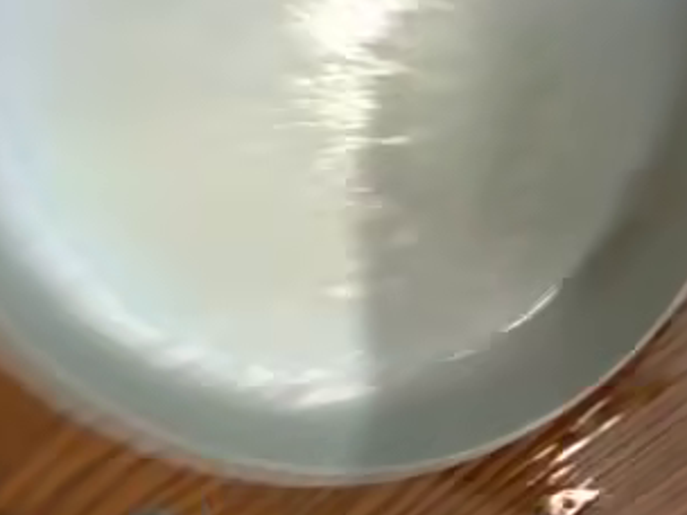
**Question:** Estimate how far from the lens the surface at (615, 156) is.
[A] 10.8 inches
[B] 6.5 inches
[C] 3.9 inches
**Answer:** B

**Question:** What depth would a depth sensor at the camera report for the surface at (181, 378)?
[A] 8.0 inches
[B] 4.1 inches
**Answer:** A

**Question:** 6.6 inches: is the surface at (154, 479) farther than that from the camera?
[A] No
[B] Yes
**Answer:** B

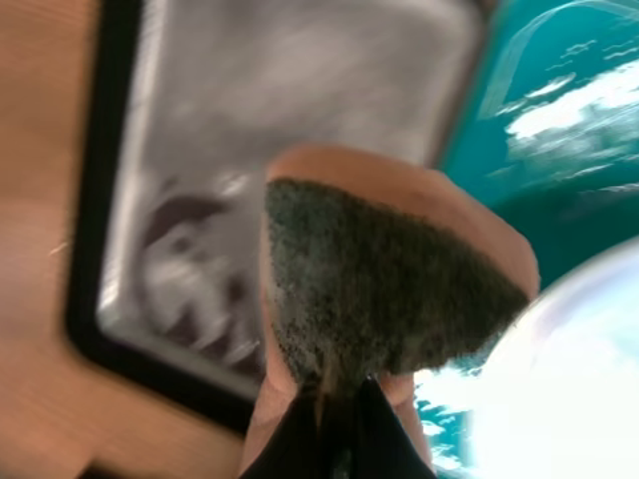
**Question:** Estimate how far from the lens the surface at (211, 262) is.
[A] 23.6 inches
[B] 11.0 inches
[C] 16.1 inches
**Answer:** B

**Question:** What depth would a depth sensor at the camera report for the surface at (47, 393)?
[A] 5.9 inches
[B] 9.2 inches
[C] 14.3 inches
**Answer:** C

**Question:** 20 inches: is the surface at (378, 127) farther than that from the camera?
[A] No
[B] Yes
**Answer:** A

